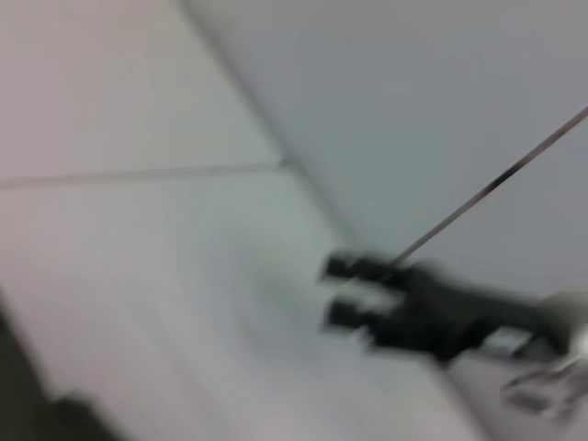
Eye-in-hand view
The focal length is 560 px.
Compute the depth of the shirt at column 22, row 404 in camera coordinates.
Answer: 277 mm
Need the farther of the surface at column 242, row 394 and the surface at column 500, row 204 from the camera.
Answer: The surface at column 500, row 204
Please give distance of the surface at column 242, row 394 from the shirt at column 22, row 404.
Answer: 144 mm
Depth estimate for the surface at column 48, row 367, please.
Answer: 297 mm
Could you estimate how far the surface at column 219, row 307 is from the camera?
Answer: 414 mm
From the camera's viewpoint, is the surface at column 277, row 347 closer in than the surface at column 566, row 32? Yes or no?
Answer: Yes
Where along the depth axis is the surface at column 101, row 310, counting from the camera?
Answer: 342 mm
